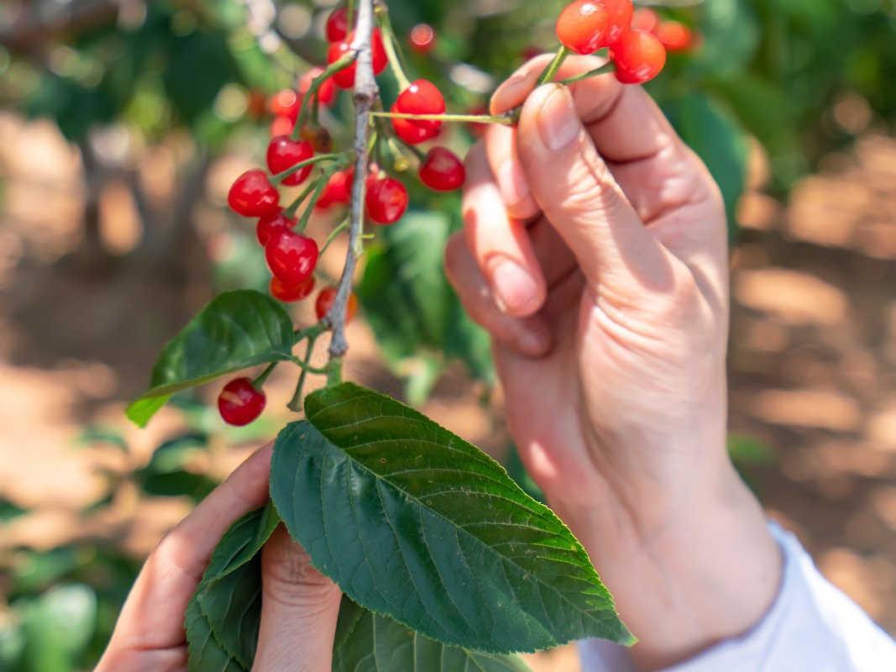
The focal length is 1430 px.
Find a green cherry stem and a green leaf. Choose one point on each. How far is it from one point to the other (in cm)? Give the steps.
Green cherry stem: at (449, 118), depth: about 39.8 cm
Green leaf: at (432, 528), depth: about 37.8 cm
Offset in the image plane: about 11.2 cm
Depth offset = 39.8 - 37.8 = 2.0 cm
Straight-line distance = sqrt(offset in the image plane^2 + depth offset^2) = sqrt(11.2^2 + 2.0^2) = 11.4 cm
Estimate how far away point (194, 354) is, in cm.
42.7
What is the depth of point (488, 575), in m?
0.373
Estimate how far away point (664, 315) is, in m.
0.494
